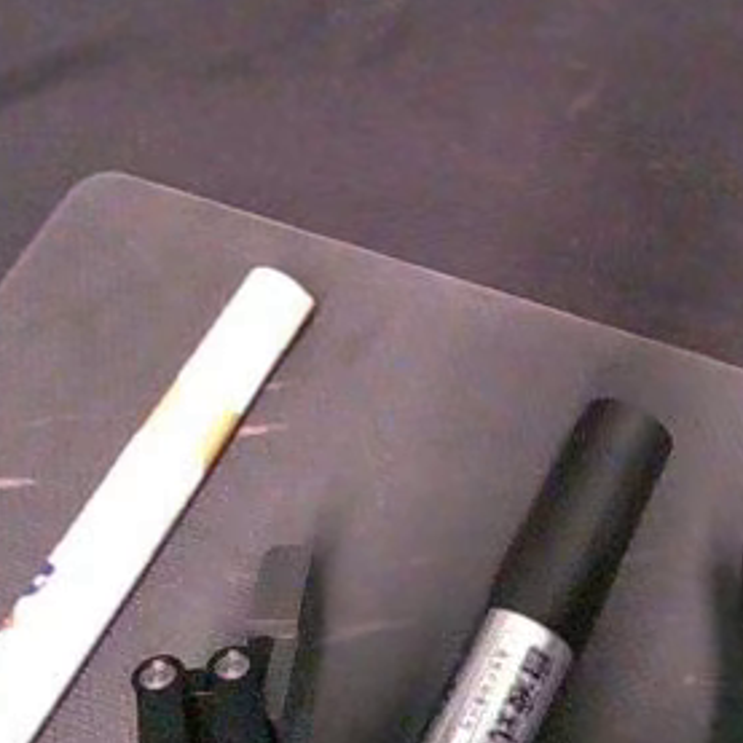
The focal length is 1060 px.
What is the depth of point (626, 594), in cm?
20.0
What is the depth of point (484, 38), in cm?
28.2
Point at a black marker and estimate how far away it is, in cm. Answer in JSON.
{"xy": [567, 553], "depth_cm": 18.8}
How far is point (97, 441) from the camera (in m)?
0.214
